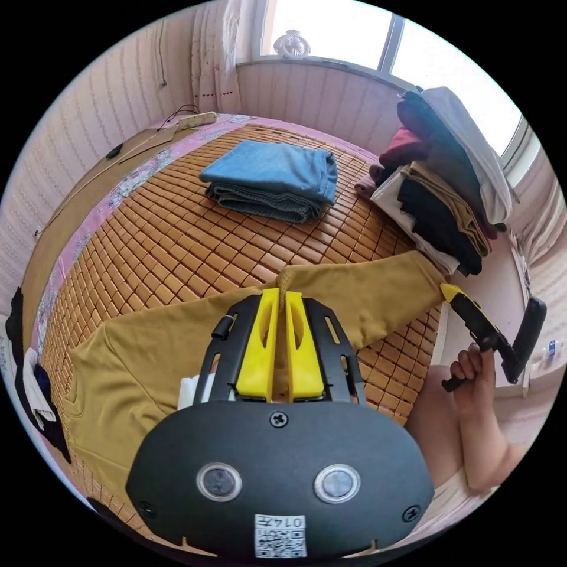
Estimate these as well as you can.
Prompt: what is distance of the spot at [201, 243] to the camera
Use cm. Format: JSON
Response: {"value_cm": 28.4}

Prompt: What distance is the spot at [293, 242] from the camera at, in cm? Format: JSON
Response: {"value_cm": 29.8}

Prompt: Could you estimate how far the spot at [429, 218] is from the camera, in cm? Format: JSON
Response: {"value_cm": 23.4}

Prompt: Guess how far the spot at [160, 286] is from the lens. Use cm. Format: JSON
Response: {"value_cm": 24.5}

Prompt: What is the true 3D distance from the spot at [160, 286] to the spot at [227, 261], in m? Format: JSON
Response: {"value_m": 0.131}

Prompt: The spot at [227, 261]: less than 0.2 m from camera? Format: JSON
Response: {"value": false}

